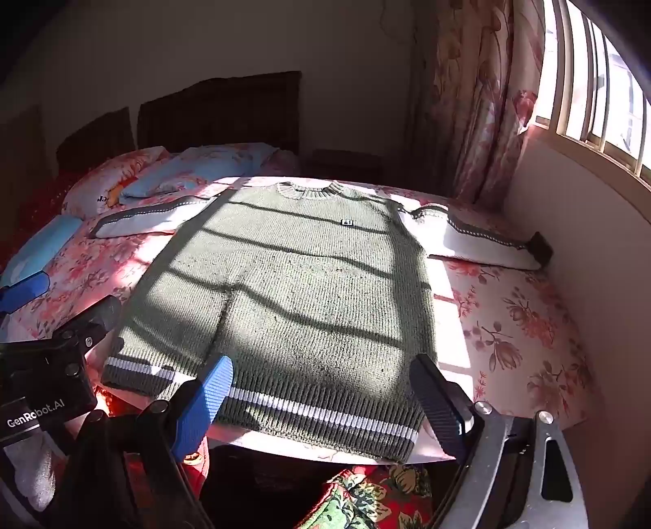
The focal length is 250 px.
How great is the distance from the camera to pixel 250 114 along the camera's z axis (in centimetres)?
148.1

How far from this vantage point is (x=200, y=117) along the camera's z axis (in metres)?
1.49

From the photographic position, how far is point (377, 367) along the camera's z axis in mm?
224

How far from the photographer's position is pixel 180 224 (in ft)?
1.41

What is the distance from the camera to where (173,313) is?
0.26 meters

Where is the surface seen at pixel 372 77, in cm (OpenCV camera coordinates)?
(35.8, -141.2, 125.5)

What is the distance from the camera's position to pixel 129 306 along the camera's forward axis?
26.3cm

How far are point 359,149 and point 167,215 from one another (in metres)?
1.59

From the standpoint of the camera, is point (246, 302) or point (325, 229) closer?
point (246, 302)

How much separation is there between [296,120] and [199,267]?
5.408 feet

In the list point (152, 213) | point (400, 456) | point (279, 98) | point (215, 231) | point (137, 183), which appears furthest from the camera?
point (279, 98)

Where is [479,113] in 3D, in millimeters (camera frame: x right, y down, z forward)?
(418, -444, 440)

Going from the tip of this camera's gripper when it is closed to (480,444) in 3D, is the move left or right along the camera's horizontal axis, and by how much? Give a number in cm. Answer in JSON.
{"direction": "right", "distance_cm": 4.7}

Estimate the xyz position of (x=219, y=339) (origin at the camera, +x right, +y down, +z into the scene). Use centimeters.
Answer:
(-10.4, 5.9, 24.0)

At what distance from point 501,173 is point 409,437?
70.1cm

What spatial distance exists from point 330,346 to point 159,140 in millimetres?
2356

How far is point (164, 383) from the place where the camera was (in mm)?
201

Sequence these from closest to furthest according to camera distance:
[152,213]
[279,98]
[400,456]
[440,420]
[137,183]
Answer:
[440,420], [400,456], [152,213], [137,183], [279,98]

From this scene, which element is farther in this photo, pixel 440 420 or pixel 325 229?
pixel 325 229

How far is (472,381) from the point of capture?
22.3 centimetres

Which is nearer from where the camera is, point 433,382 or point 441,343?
point 433,382

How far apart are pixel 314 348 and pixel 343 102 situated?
1.80 m

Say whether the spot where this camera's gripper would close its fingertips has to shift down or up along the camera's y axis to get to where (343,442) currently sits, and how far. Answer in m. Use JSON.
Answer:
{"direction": "down", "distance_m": 0.096}

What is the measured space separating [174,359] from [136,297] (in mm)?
127

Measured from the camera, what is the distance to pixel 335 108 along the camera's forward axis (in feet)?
4.81

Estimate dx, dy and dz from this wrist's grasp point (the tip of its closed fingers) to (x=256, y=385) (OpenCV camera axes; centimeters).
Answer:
(-5.9, 5.7, 8.0)

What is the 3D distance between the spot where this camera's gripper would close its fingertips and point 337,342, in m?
0.12
